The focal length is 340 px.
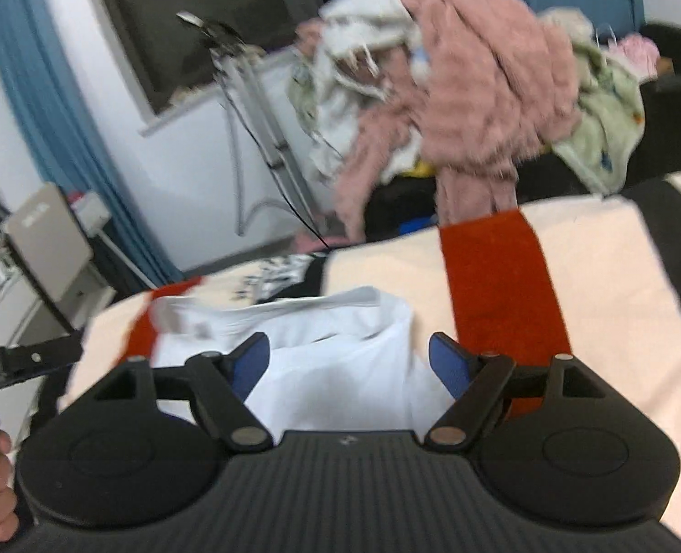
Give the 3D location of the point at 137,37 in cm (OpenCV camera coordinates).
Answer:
(-97.3, -110.2, 107.7)

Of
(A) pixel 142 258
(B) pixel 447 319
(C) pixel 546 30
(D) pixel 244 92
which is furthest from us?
(A) pixel 142 258

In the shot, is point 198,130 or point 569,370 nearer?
point 569,370

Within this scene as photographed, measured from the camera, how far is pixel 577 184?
0.748 m

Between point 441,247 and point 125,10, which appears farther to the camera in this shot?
point 125,10

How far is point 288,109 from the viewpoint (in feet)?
3.813

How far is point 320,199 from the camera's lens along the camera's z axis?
53.60 inches

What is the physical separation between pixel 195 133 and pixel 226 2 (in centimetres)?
62.1

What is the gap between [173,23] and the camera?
106.7cm

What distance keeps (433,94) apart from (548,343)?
0.626 m

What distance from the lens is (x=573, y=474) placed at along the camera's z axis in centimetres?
4.0

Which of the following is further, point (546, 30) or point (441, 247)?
point (546, 30)

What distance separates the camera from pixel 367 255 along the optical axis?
0.331 m

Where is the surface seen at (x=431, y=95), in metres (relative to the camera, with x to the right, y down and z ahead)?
(0.199, -0.398, 0.651)

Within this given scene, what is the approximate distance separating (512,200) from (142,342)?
0.849 meters

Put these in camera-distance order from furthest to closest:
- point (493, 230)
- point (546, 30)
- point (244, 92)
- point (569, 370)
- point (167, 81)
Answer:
point (167, 81) > point (244, 92) > point (546, 30) > point (493, 230) > point (569, 370)

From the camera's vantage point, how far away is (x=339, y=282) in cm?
31.9

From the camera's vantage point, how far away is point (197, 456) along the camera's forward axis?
0.050 m

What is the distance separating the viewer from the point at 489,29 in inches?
22.00

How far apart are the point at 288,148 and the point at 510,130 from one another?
80.1 cm

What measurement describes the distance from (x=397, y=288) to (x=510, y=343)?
4.28 inches

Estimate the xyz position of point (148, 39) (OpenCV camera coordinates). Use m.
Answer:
(-0.910, -1.080, 1.096)

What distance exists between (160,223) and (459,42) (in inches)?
63.69
